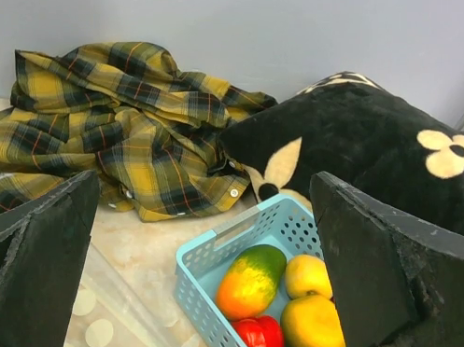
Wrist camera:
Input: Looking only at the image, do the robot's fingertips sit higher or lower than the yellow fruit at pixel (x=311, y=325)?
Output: Higher.
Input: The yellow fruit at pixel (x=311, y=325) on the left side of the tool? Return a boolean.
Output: False
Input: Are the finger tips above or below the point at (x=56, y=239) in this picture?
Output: Above.
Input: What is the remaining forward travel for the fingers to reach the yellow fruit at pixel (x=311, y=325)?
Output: 16 mm.
